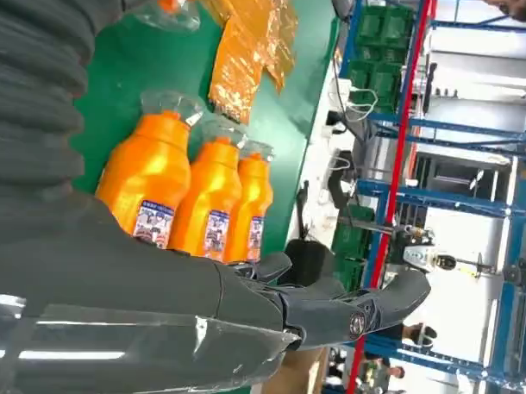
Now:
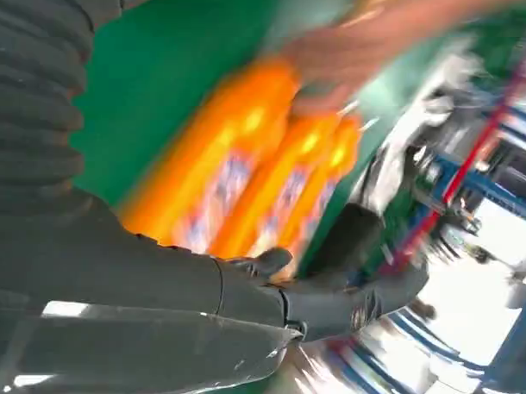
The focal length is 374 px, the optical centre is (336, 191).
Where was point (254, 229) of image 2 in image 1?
hidden
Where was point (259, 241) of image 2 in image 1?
hidden
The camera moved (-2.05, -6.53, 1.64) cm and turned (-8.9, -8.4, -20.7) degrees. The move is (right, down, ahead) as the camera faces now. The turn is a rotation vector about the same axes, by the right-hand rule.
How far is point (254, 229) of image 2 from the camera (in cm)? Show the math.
In image 1: hidden, so can't triangulate
Depth by eye: about 44.6 cm
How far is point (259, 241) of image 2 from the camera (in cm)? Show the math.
In image 1: hidden, so can't triangulate
Depth by eye: about 46.5 cm
